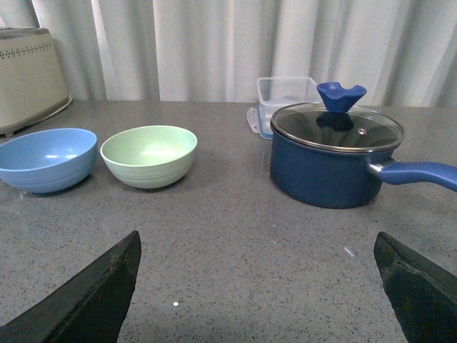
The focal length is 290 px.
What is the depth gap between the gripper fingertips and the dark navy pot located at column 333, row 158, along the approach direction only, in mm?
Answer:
About 213mm, forward only.
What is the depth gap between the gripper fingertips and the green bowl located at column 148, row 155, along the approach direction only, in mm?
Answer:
About 341mm, forward only.
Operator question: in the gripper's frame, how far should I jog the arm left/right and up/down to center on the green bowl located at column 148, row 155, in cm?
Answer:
The gripper should go 13.9cm left and 13.5cm down.
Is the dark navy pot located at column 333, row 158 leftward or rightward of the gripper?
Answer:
Right!
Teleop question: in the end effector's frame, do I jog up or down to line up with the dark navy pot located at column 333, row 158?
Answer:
It's down in the gripper's frame.
